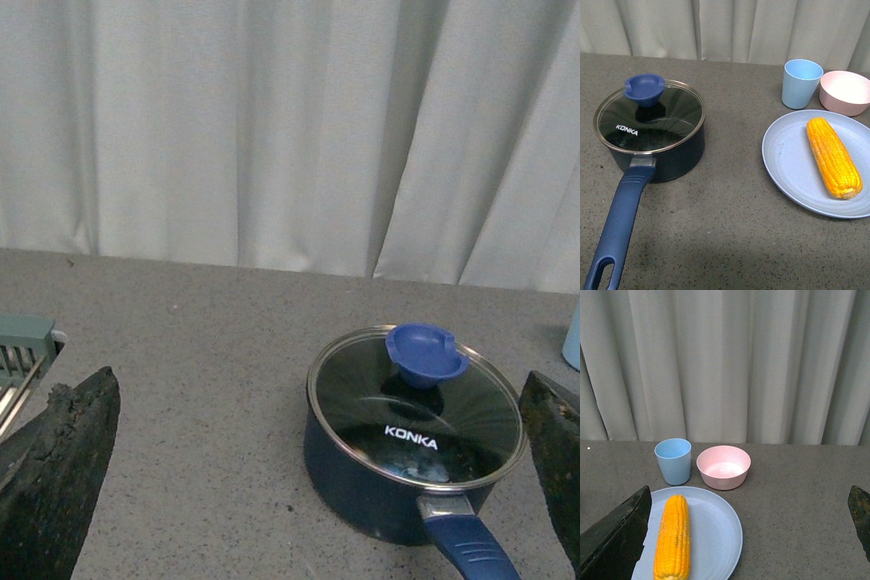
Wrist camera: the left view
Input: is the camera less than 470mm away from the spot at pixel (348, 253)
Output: nope
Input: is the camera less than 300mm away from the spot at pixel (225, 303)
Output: nope
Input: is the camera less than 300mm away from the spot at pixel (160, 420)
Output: nope
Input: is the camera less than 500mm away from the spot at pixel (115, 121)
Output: nope
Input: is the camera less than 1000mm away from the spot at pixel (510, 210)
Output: yep
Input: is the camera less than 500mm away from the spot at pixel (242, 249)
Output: nope
